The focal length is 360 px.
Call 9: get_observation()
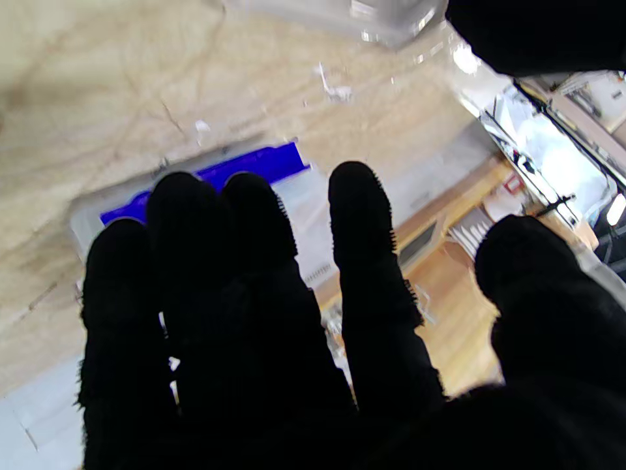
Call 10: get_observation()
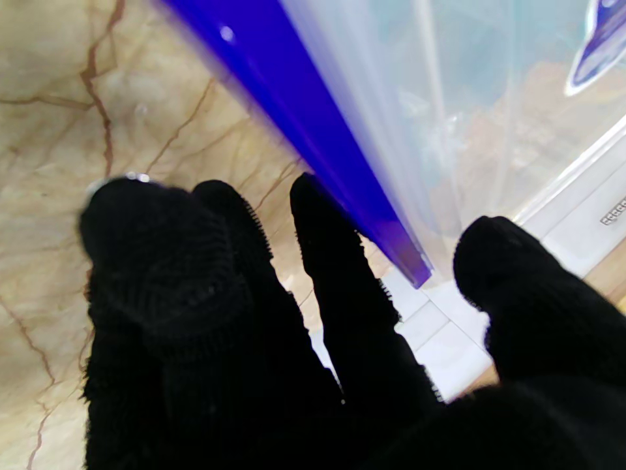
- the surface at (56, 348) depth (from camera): 0.157 m
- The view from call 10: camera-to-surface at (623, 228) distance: 0.358 m
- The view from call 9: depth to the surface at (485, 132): 1.065 m
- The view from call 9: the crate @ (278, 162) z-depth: 0.285 m
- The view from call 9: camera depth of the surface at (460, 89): 0.543 m
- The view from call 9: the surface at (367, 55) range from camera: 0.289 m
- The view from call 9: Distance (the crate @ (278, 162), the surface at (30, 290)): 0.217 m
